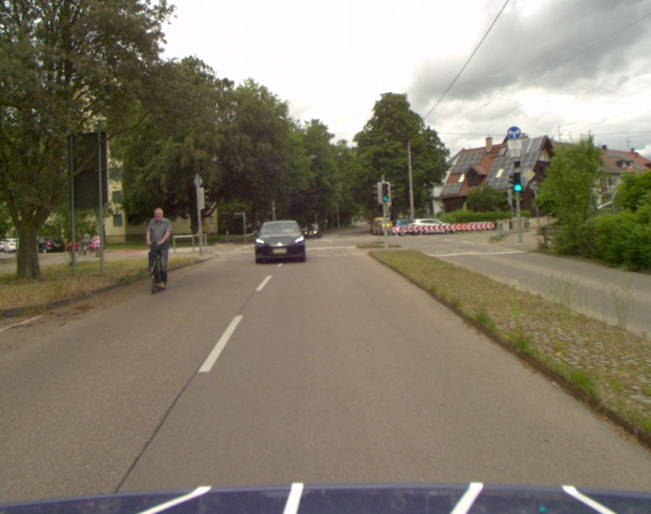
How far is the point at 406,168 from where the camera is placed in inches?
2710

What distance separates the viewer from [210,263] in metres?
21.0

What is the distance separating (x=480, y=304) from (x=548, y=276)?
17.9ft

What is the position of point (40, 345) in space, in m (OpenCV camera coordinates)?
(-4.11, 1.25, 7.51)

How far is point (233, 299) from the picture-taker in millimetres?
10888

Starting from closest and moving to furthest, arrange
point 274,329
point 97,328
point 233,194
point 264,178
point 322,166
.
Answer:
point 274,329
point 97,328
point 264,178
point 233,194
point 322,166

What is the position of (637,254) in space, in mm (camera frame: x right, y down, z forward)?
(7327, -113, 12914)

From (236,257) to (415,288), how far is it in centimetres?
1360

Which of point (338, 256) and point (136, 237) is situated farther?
point (136, 237)

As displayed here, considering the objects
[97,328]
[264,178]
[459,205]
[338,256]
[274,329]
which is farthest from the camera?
[459,205]

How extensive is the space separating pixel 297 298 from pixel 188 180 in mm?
37785

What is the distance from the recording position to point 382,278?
46.6 ft

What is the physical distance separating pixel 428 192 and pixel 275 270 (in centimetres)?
6044

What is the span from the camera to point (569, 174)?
1608 centimetres

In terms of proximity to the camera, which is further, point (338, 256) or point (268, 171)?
point (268, 171)

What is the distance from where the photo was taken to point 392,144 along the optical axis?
65638 millimetres

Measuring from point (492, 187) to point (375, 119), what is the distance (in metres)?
21.5

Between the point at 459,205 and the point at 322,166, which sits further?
the point at 322,166

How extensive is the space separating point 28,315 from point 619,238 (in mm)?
13393

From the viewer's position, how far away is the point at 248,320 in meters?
8.65

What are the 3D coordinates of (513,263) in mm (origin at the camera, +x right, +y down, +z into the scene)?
(5877, 163, 17089)

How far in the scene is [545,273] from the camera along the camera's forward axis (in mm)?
14235

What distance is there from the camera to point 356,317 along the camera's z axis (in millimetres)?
8837
